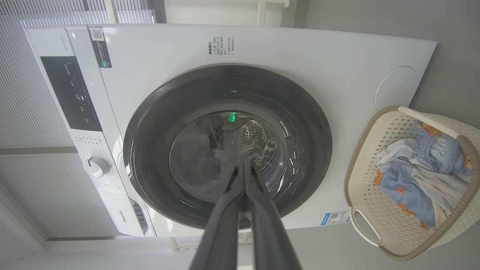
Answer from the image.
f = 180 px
The estimated length of the control panel is 0.149 m.
Between the control panel and the dial, the object deeper in the scene is the dial.
The segment joining the control panel and the dial has a length of 0.169 m.
